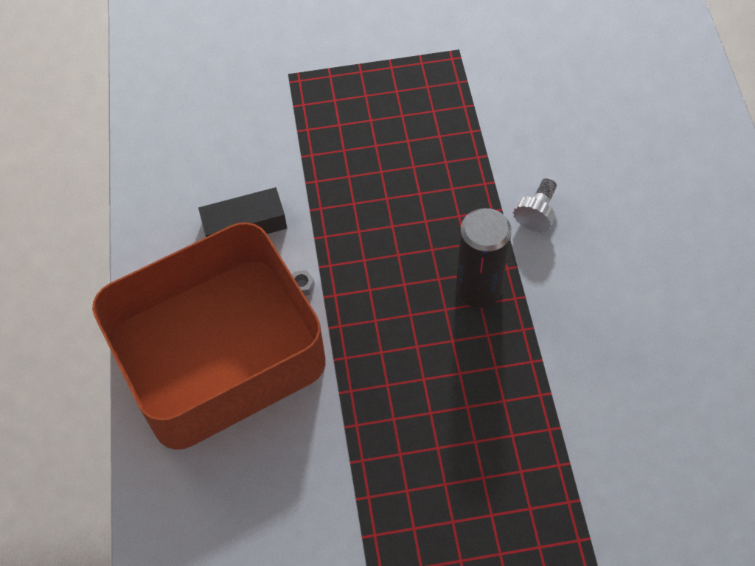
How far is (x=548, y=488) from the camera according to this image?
109.1 centimetres

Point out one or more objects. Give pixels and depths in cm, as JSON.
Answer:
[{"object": "nut", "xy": [307, 278], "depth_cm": 121.2}, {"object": "bin", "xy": [211, 334], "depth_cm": 118.6}]

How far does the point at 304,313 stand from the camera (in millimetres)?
1155

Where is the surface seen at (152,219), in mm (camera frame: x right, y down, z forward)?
(-272, -76, 1268)

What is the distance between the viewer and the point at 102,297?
113.3 centimetres

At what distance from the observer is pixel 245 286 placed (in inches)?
47.87

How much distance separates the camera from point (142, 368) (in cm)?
116.7

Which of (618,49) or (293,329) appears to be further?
(618,49)

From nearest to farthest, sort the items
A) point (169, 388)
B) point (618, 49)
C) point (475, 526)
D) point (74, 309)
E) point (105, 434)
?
point (475, 526) → point (169, 388) → point (618, 49) → point (105, 434) → point (74, 309)

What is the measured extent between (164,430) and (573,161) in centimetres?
59.5

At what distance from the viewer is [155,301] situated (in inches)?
47.19

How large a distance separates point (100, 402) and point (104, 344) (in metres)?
0.12

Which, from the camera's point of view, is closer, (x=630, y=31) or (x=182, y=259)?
(x=182, y=259)

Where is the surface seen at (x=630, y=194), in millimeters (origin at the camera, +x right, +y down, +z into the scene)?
(306, -108, 1269)

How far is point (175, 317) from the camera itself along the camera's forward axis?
3.931ft

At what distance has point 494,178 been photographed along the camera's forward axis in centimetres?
128.5

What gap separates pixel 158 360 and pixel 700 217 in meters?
0.66

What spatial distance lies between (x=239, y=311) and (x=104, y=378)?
2.587 ft
